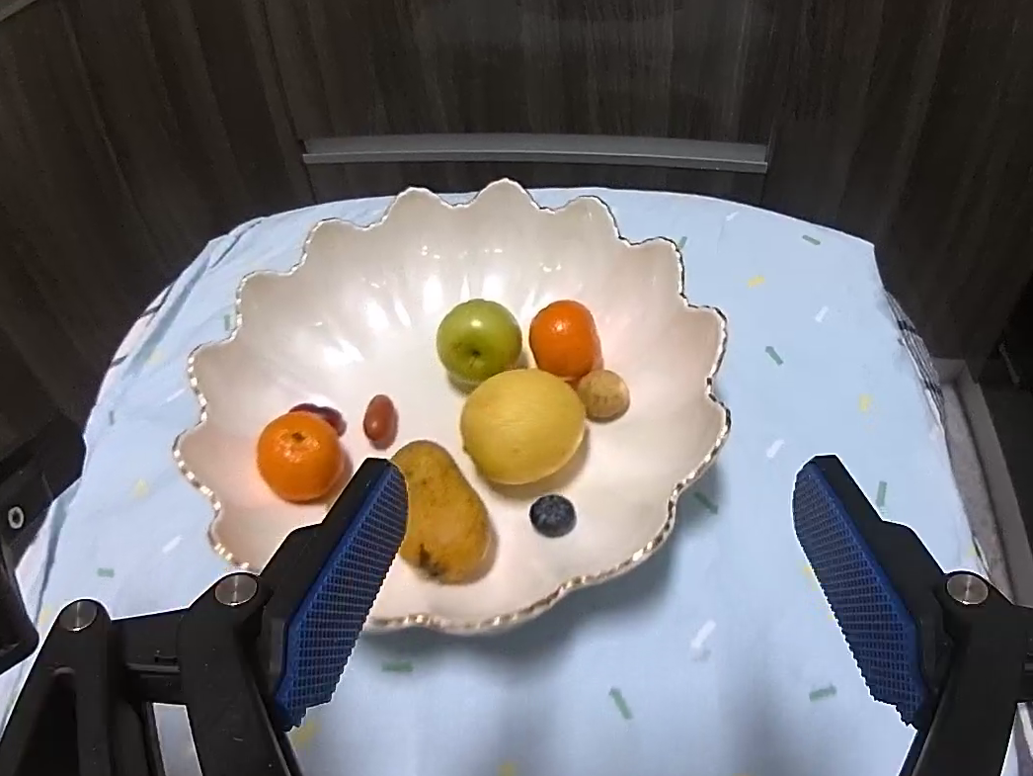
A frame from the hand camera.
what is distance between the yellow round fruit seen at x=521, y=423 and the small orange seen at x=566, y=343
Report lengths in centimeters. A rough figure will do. ~7 cm
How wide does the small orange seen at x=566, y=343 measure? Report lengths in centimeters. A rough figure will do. ~4 cm
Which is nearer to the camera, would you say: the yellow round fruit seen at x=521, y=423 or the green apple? The yellow round fruit
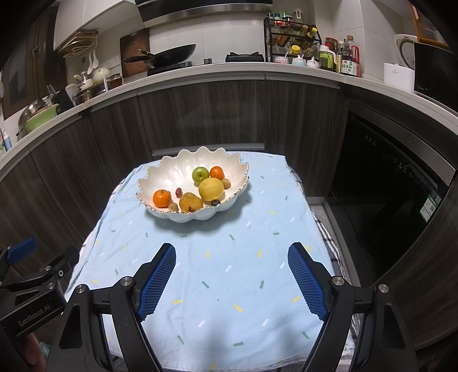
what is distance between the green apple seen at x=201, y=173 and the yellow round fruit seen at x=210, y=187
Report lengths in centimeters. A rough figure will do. ~8 cm
